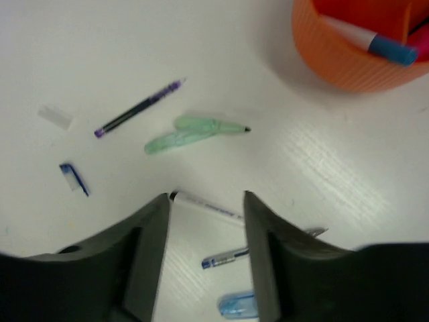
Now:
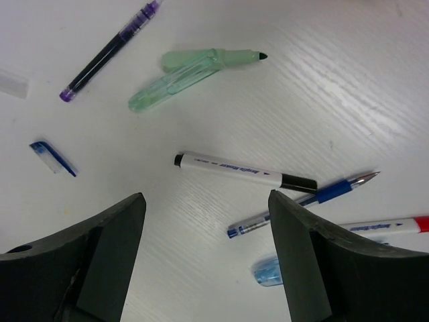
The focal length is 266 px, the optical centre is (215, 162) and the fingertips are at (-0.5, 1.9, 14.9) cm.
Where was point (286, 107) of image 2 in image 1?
[261, 169]
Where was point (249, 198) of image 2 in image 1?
[223, 236]
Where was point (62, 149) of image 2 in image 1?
[83, 173]
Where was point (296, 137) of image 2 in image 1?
[266, 193]
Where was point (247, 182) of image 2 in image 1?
[224, 222]
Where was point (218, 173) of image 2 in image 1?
[202, 211]
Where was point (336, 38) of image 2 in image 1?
[302, 126]
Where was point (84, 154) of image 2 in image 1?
[100, 179]
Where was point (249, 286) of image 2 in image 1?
[213, 317]
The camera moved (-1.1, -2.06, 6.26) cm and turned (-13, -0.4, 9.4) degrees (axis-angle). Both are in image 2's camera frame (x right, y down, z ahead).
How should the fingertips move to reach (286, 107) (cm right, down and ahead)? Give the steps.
In image 1: (261, 169)
Lens distortion: small
Corrected for the turn = (261, 169) rotated by (13, 0.4, -9.4) degrees = (260, 100)
Disparity in x = 260 - 286 = -26 px
Pixels from centre = 260 - 215 = 45 px
Depth = (focal length · move right - pixels from centre · move ahead) / disparity = (266 · (-1.1) - 45 · 6.26) / (-26) = (-292.6 - 281.7) / (-26) = -574.3 / (-26) = 22.1 cm
Right of the camera = (x - centre x) · depth / focal length = (286 - 215) · 22.1 / 266 = 5.9 cm
Down from the camera = (y - centre y) · depth / focal length = (107 - 162) · 22.1 / 266 = -4.6 cm
From the fingertips = (right, down, depth) - fingertips = (5.9, -4.6, 22.1) - (-0.5, 1.9, 14.9) = (6.4, -6.5, 7.2) cm
Would the fingertips close on that exact spot? no
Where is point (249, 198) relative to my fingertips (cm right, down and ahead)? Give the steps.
In image 1: (223, 236)
Lens distortion: small
Corrected for the turn = (223, 236) rotated by (13, 0.4, -9.4) degrees = (231, 172)
Disparity in y = 172 - 198 = -26 px
Pixels from centre = 172 - 162 = 10 px
Depth = (focal length · move down - pixels from centre · move ahead) / disparity = (266 · (-2.06) - 10 · 6.26) / (-26) = (-547.96 - 62.6) / (-26) = -610.56 / (-26) = 23.5 cm
Right of the camera = (x - centre x) · depth / focal length = (249 - 215) · 23.5 / 266 = 3.0 cm
Down from the camera = (y - centre y) · depth / focal length = (198 - 162) · 23.5 / 266 = 3.2 cm
From the fingertips = (right, down, depth) - fingertips = (3.0, 3.2, 23.5) - (-0.5, 1.9, 14.9) = (3.5, 1.3, 8.6) cm
Would the fingertips close on that exact spot? no
